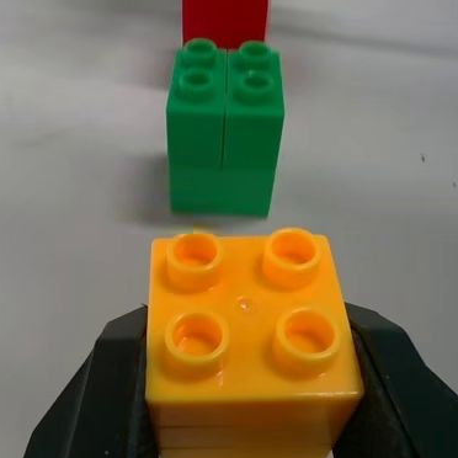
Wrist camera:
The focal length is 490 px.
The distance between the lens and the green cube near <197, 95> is 123 millimetres.
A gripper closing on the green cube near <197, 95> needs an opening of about 15 millimetres.
